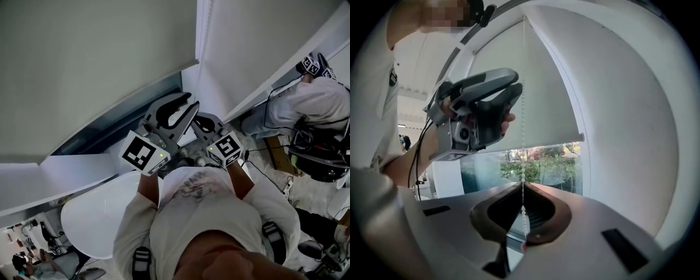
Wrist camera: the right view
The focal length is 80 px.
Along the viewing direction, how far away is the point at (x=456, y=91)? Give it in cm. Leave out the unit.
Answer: 8.4
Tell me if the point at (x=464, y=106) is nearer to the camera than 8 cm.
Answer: Nope
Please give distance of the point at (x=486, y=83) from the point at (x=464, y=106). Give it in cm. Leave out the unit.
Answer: 4.9
